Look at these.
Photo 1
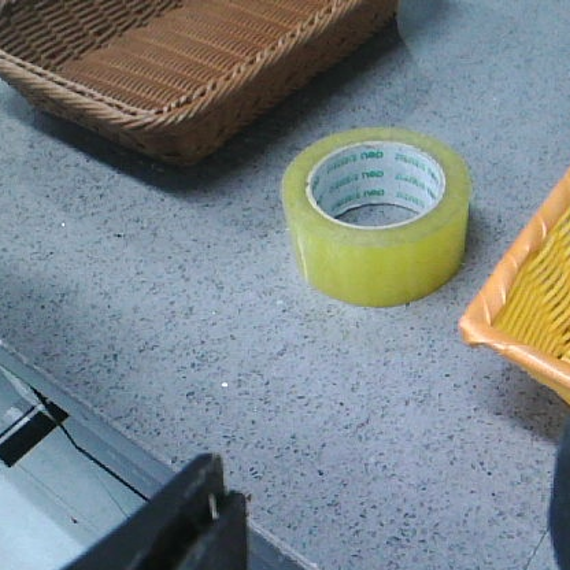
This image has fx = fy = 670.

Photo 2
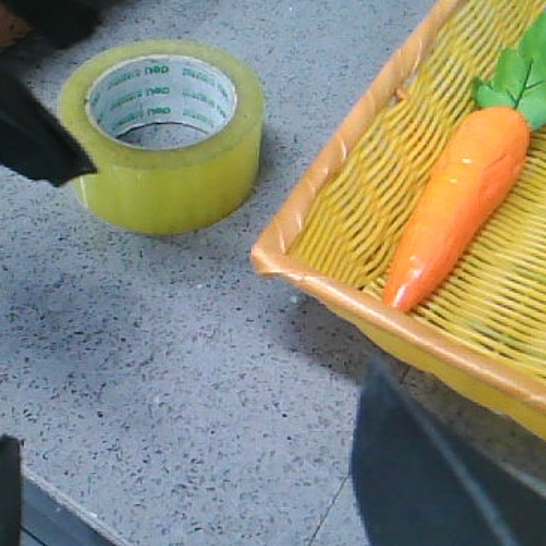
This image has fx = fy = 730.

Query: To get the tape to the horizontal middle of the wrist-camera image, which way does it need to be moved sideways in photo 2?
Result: Right.
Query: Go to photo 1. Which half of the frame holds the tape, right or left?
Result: Right.
